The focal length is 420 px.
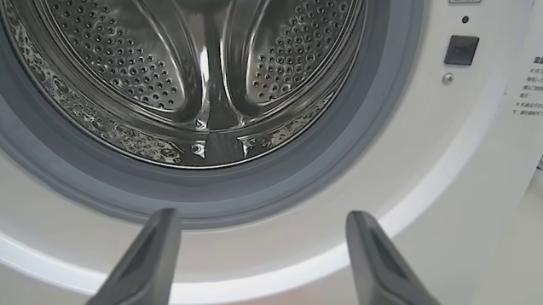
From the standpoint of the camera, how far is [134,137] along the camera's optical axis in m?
0.367

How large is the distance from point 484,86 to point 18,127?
1.200 ft

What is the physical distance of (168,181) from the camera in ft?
1.247

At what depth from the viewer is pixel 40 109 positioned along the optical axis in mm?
331

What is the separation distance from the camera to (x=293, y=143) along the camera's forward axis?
0.371m

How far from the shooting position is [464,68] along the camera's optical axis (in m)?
0.329

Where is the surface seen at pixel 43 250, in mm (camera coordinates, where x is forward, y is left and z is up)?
(370, 207, -89)

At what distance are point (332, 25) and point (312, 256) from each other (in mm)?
214

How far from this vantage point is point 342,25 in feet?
1.070

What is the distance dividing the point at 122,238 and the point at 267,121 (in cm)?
16.8

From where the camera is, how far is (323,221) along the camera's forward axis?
0.392m

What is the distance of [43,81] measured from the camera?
341 millimetres

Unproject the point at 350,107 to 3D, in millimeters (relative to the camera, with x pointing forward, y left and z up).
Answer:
(343, -64, 36)

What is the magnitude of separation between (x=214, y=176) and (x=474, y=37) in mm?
240

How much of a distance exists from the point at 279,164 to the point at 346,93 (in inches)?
3.38

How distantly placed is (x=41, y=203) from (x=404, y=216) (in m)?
0.316

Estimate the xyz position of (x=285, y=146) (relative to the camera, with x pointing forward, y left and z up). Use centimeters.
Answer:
(37.6, -1.2, 0.5)

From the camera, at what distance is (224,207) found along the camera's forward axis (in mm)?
383
